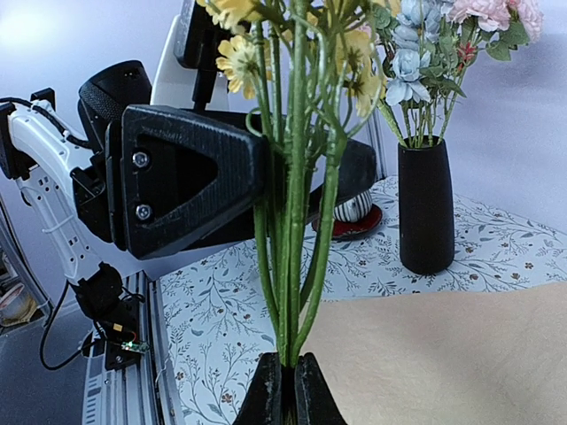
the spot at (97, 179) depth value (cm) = 23
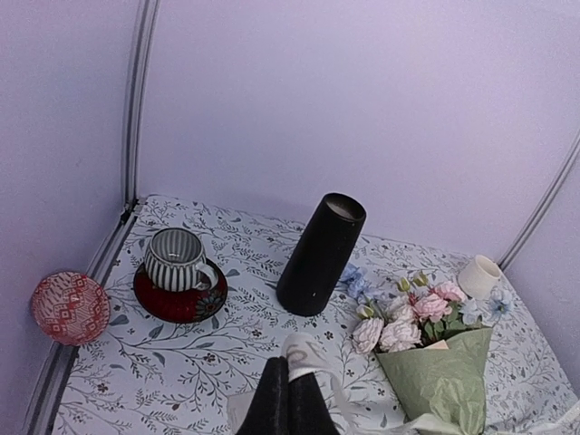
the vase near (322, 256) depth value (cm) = 45
